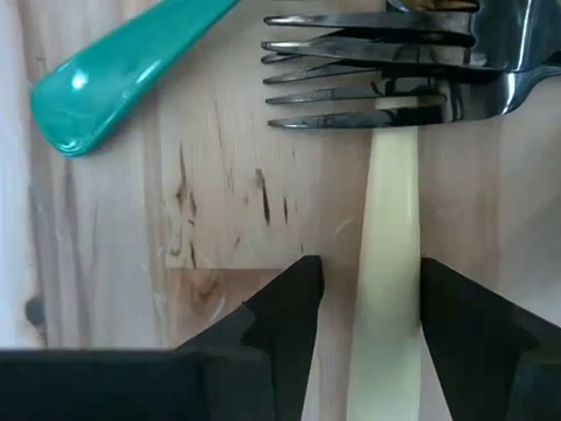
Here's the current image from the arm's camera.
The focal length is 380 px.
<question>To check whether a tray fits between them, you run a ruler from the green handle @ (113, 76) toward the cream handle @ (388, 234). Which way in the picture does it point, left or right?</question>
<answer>right</answer>
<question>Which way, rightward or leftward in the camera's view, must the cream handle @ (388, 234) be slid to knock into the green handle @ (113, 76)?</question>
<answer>leftward</answer>
